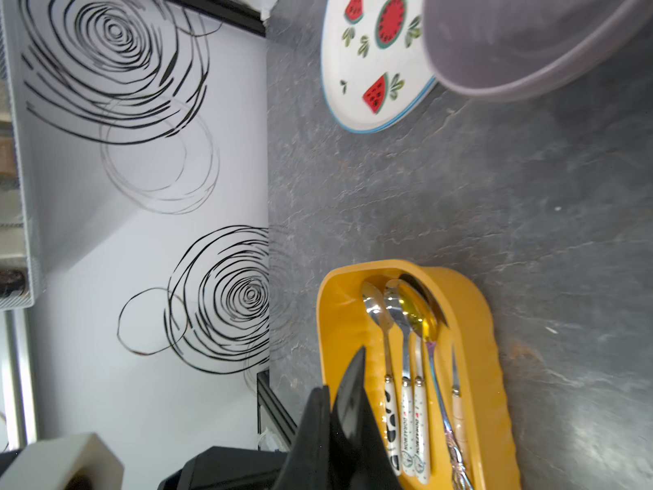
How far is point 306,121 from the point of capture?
42.4cm

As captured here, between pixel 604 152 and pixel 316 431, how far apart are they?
197mm

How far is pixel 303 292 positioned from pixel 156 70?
46.4 centimetres

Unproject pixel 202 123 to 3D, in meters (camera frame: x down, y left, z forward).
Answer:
(-0.229, 0.248, 0.559)

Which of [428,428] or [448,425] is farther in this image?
[428,428]

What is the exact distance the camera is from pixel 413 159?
0.839 ft

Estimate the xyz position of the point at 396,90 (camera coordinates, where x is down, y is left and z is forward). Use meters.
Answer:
(-0.138, -0.067, 0.259)

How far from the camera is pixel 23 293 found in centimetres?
37.9

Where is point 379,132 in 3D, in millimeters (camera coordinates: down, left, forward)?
(-113, -58, 292)

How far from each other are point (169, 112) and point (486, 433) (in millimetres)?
636

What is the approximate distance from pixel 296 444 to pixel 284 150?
0.479 metres

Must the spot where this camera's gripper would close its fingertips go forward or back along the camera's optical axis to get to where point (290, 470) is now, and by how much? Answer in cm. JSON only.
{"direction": "back", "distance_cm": 3.4}

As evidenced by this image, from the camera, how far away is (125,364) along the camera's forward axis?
0.530 m

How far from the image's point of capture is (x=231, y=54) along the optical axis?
1.879 feet

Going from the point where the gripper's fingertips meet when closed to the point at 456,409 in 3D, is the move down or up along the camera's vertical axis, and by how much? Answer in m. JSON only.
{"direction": "down", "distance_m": 0.074}

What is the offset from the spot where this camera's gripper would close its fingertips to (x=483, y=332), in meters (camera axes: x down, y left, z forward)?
(0.004, -0.100, 0.083)

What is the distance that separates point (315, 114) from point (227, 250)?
1.130 ft

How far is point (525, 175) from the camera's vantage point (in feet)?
0.586

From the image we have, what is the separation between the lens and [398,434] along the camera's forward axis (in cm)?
27.2

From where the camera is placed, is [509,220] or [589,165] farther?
[509,220]

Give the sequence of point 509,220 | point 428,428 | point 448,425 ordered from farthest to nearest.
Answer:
1. point 428,428
2. point 448,425
3. point 509,220

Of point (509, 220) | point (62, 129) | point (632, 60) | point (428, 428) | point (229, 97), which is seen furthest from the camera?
point (229, 97)

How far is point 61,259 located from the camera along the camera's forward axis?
0.469 meters

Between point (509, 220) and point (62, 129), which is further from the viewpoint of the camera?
point (62, 129)

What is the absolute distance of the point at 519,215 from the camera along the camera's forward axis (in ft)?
0.600

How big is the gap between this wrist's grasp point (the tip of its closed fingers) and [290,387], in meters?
0.475

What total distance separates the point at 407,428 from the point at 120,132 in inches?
23.87
